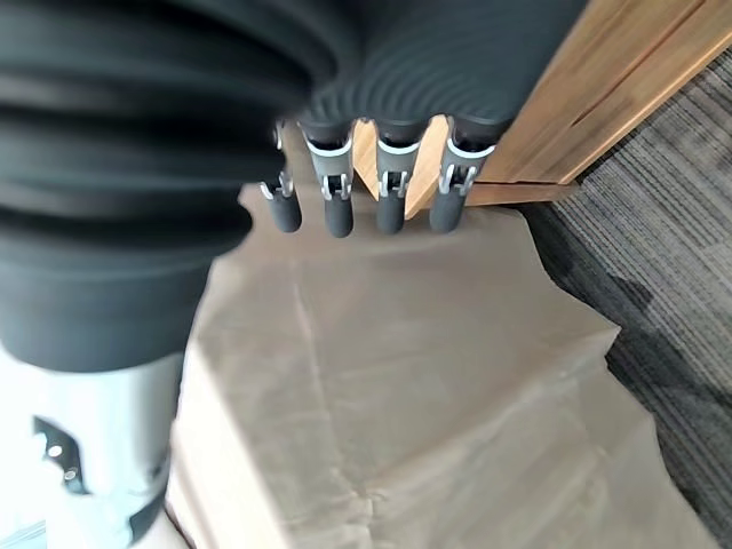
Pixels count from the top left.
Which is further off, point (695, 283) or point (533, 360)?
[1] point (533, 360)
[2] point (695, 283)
2
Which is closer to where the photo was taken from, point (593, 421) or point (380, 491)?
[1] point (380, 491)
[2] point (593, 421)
1
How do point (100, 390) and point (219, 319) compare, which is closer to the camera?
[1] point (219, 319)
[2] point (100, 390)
2
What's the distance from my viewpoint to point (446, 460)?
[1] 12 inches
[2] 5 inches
1
